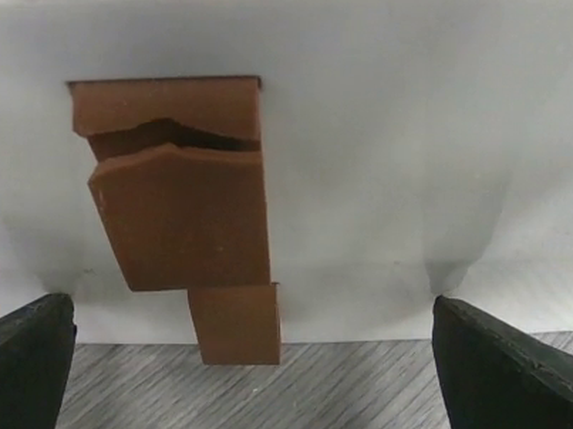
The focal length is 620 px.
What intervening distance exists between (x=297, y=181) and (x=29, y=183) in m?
0.040

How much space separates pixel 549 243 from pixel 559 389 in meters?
0.036

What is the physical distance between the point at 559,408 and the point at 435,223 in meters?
0.035

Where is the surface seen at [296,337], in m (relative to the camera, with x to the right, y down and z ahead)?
(0.003, 0.036, 0.180)

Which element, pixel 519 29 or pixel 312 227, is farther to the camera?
pixel 312 227

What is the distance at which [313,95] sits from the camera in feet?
0.235

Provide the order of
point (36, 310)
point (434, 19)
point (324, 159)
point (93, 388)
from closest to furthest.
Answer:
1. point (434, 19)
2. point (324, 159)
3. point (36, 310)
4. point (93, 388)

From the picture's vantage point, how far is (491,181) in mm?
92

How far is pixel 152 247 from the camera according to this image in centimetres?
8.6

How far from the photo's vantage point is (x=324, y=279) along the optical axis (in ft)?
0.432

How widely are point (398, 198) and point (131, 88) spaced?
0.046 m

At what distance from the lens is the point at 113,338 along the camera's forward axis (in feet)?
0.597

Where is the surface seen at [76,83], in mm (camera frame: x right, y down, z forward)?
(-24, -15, 68)

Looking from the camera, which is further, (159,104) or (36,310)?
(36,310)

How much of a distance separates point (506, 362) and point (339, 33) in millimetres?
70

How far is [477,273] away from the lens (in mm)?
132

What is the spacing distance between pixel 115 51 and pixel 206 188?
2.0 cm

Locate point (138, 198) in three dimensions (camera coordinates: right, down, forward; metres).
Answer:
(-0.019, -0.002, 0.077)

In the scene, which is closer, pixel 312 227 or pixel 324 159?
pixel 324 159

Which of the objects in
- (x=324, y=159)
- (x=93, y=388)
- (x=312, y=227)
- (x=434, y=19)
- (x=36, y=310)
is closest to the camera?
(x=434, y=19)

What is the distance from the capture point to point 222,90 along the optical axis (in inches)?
2.67

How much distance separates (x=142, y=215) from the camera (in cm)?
7.9

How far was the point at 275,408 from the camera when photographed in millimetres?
180
